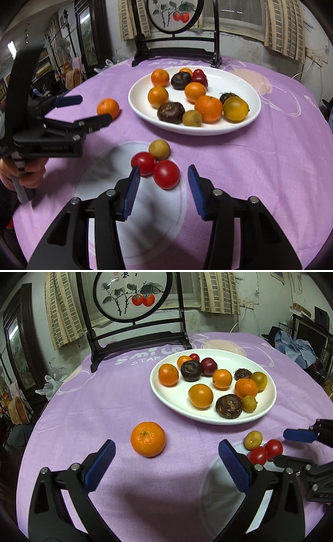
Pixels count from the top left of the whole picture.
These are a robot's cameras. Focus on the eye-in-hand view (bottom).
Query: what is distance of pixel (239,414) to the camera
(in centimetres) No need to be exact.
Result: 17 cm
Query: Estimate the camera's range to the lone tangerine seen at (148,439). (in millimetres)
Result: 143 mm
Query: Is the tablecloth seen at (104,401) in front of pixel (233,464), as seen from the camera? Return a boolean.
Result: False
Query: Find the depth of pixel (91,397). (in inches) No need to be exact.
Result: 10 in
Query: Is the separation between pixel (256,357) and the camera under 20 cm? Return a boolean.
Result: False
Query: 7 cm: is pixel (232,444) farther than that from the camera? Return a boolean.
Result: True
